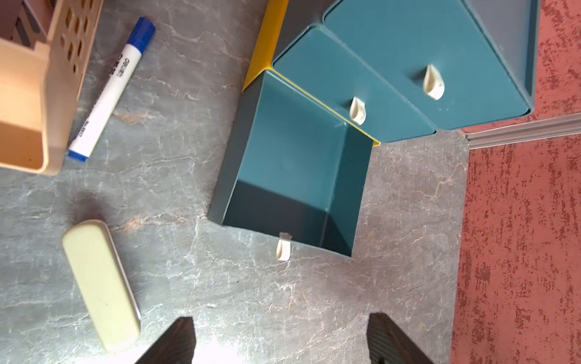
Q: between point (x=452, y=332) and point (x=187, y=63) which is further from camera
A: point (x=452, y=332)
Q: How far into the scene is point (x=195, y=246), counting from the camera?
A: 0.269 meters
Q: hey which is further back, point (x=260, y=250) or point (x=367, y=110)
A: point (x=260, y=250)
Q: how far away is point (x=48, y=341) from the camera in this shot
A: 0.197 meters
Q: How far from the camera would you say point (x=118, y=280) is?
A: 0.196 meters
